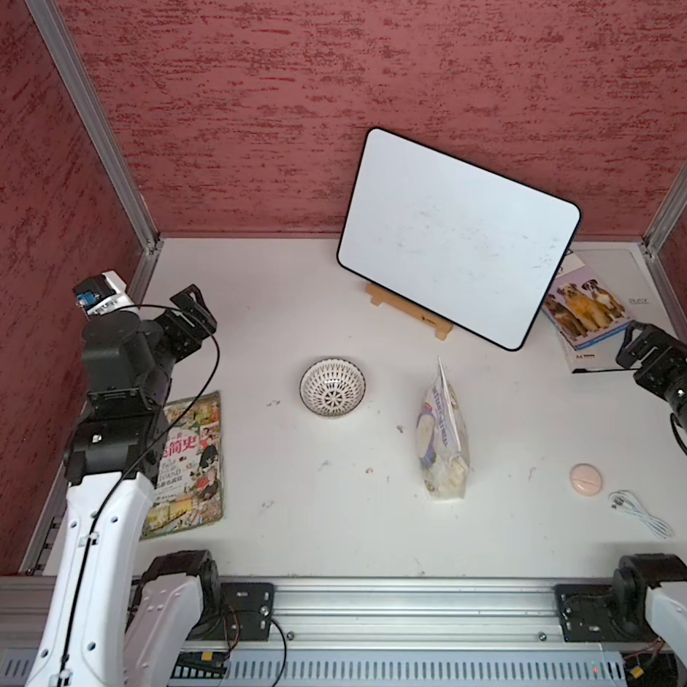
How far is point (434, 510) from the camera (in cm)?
85.0
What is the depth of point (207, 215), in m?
1.22
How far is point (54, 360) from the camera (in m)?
0.92
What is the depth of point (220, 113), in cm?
102.1
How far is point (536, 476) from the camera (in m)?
0.89
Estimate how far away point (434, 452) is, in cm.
78.1
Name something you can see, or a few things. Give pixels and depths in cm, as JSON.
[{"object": "pink round puff", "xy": [586, 480], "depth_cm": 86.5}]
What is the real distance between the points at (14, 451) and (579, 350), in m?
0.98
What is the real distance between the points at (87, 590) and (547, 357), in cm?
84.0
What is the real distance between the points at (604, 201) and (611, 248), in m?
0.12
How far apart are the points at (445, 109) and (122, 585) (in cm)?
89.1
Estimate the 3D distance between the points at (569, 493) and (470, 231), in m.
0.47
